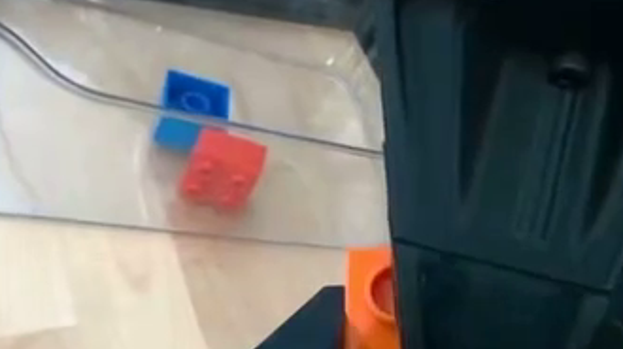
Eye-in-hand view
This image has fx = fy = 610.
estimated depth of the small blue block located at 197,97: 13.0 in.
breadth of the small red plastic brick located at 221,174: 1.3 in.
